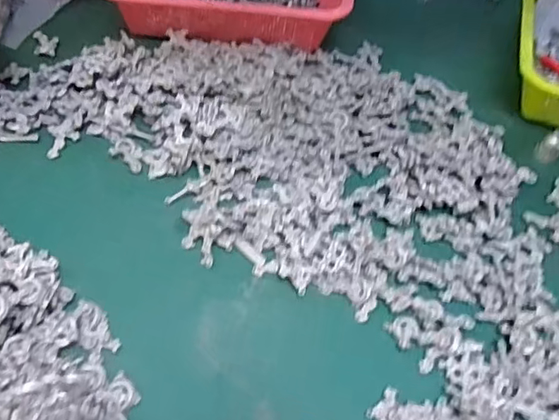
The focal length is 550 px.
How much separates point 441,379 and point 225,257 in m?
0.21

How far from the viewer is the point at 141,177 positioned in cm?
55.7

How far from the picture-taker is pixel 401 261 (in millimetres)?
509

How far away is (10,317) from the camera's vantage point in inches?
17.17

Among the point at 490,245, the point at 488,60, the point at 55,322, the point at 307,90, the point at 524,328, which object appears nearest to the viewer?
the point at 55,322

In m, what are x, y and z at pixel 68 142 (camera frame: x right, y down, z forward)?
(-0.227, -0.073, 0.572)

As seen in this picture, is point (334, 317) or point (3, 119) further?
point (3, 119)

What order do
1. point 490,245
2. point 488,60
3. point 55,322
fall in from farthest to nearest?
point 488,60 > point 490,245 > point 55,322

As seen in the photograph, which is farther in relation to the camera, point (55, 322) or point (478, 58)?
point (478, 58)

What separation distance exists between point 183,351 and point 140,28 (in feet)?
1.37

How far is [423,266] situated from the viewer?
522 mm

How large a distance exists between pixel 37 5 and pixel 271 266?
0.52 metres

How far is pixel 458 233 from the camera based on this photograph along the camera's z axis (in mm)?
551

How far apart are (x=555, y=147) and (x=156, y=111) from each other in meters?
0.43

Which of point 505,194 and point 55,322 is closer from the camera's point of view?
point 55,322

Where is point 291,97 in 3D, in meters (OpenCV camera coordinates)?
(0.011, -0.123, 0.601)

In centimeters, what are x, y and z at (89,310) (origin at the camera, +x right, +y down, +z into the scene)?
(-16.1, 8.4, 46.2)

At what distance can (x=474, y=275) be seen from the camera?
0.52m

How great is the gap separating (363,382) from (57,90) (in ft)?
1.42

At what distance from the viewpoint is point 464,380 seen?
461mm

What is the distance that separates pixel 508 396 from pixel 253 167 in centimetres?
29.2

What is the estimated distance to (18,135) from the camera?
22.42 inches

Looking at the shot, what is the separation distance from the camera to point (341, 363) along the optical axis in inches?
18.45
